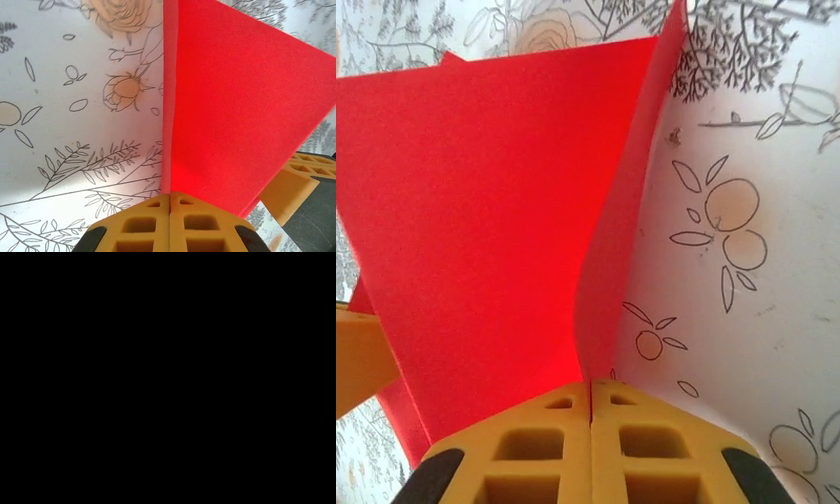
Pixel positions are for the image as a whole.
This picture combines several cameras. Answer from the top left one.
In the gripper's forward direction, the gap from the tips to the red paper plane at (236, 100) measures 1.0 inches.
Laterally, the red paper plane at (236, 100) lies away from the gripper tips by 1.3 inches right.
